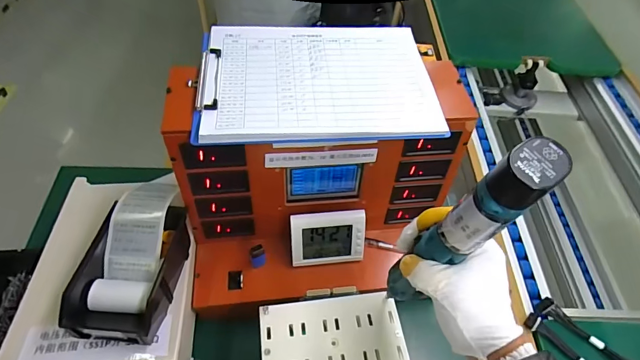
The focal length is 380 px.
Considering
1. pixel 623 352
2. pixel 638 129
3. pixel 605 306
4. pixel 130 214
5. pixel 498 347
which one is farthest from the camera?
pixel 605 306

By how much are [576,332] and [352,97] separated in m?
0.526

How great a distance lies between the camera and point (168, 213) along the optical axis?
55.1cm

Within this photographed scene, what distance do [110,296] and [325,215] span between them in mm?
304

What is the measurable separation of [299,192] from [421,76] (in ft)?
0.778

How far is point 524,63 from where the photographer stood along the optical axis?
1066mm

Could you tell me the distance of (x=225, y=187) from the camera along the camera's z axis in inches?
20.83

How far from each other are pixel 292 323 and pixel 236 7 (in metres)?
1.115

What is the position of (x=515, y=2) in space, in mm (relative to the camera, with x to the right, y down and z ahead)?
(771, -699, 1486)

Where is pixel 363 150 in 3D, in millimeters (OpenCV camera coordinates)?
(60, -41, 513)

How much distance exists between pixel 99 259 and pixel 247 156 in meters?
0.240

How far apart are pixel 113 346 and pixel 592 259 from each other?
1280mm

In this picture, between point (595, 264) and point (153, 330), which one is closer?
point (153, 330)

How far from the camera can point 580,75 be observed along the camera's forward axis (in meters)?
1.114

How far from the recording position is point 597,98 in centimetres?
105.3

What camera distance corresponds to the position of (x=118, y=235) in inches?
20.25

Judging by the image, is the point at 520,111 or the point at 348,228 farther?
the point at 520,111

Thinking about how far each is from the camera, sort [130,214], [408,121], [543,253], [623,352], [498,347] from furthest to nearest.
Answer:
[543,253] → [623,352] → [130,214] → [408,121] → [498,347]

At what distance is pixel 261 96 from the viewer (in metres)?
0.481

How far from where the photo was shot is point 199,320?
591mm

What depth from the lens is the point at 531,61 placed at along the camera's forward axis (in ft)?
3.456

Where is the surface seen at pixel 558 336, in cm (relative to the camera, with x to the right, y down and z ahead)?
(38.2, 25.1, 60.5)
